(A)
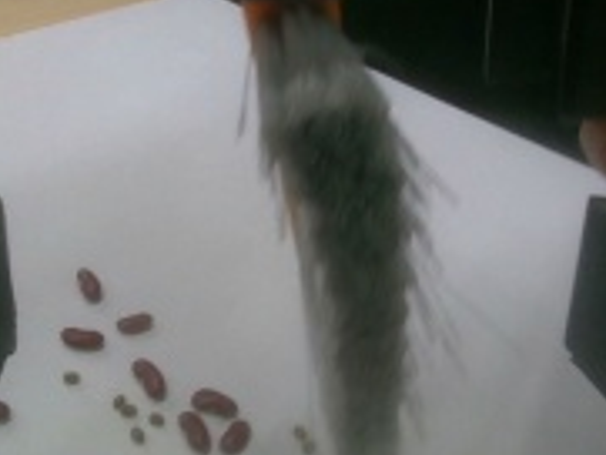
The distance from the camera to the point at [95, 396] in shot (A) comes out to 25.4 cm.
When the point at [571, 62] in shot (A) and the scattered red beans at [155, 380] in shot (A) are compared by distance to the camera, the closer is the point at [571, 62] in shot (A).
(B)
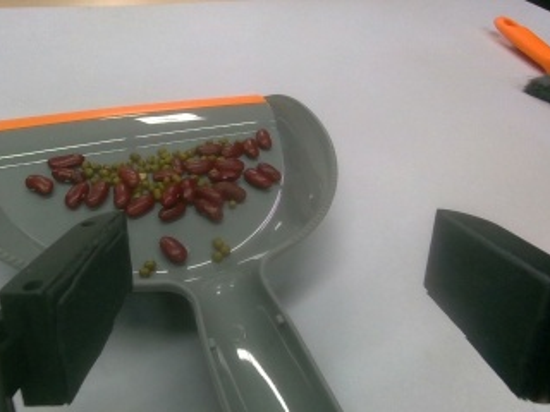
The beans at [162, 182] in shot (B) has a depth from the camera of 18.5 cm.
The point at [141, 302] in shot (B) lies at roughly 14.5 cm from the camera.
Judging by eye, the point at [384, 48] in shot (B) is 37.1 cm from the camera.
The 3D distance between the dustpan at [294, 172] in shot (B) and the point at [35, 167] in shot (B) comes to 13.4 cm.
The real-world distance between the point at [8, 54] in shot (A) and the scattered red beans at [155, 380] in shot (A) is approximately 26.8 cm.
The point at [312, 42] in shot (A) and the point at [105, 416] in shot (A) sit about 16.9 cm from each other.
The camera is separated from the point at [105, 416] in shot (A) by 24.9 cm.
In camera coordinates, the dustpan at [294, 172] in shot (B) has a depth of 20.9 cm.
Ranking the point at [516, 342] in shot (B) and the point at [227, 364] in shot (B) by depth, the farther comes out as the point at [227, 364] in shot (B).
